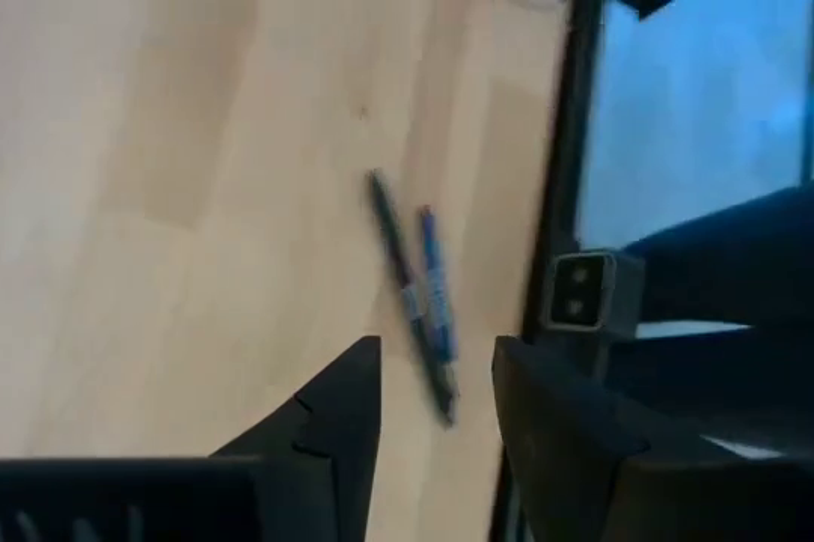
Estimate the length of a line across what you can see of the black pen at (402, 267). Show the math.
Physical size: about 14.2 cm
Endpoints: (370, 171), (453, 420)
Size in the image = sqrt((453 - 370)^2 + (420 - 171)^2) = 262 px
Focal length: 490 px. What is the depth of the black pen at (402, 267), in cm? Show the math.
Distance = focal length * physical size / size in the image = 490 * 14.2 / 262 = 26.6 cm
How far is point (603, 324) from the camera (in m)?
0.248
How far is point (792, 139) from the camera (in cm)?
174.2
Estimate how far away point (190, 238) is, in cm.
23.1
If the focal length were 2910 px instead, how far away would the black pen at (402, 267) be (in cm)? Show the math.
Distance = focal length * physical size / size in the image = 2910 * 14.2 / 262 = 157.7 cm
